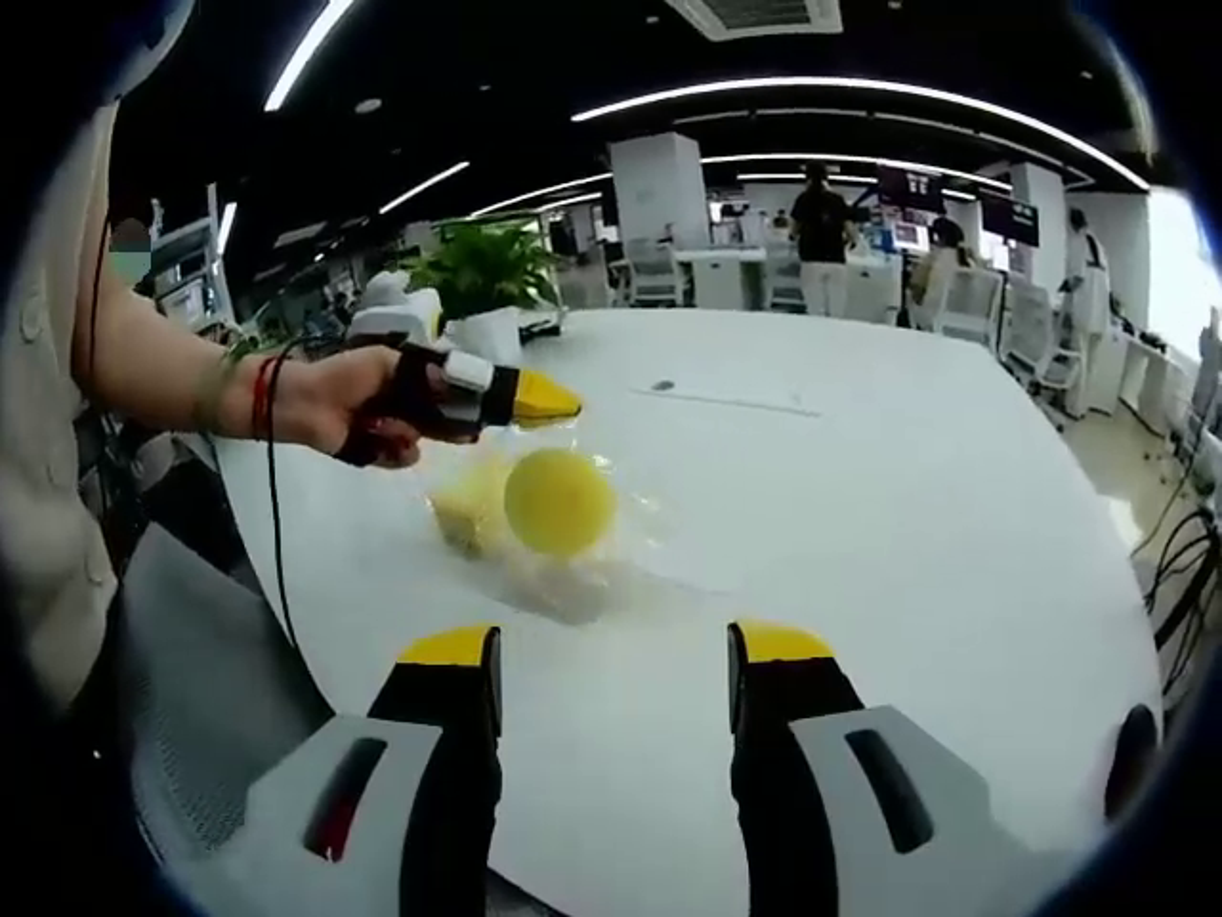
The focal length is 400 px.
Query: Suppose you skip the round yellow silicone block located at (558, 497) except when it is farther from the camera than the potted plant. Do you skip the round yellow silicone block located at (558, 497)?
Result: yes
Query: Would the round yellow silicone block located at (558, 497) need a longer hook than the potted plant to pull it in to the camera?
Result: no
